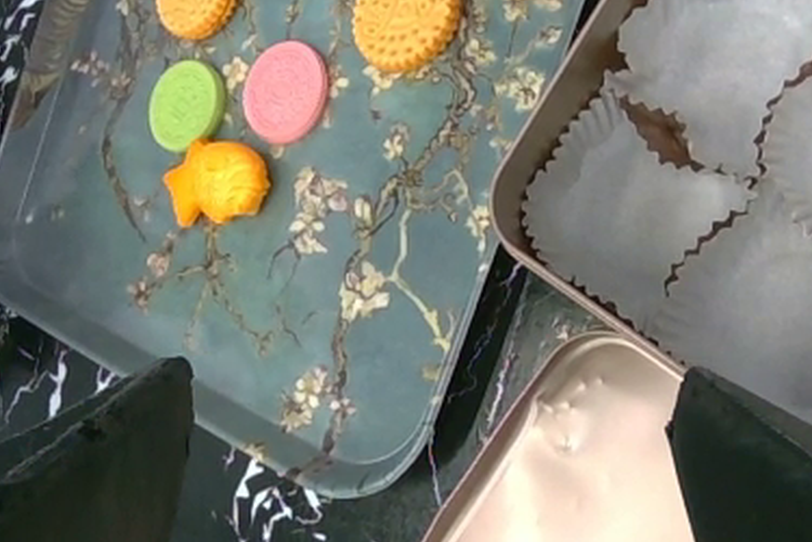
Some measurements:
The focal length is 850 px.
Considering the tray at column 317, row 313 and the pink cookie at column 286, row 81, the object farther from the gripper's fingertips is the pink cookie.
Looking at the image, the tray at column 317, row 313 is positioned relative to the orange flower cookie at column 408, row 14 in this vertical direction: down.
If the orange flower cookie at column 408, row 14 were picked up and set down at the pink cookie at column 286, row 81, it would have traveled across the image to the left.
